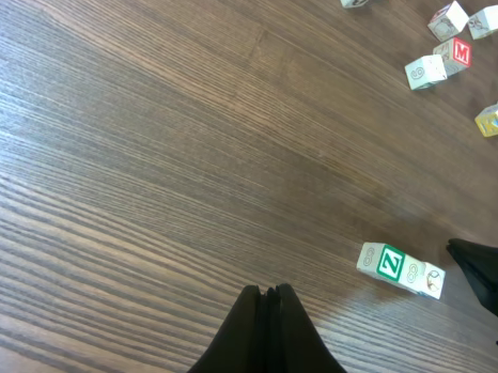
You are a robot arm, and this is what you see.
Quick one: is the pale cube at pixel (424,70) leftward of the tool tip? No
Figure out if the end effector must move up or down in its own image frame to point at the pale cube at pixel (424,70). Up
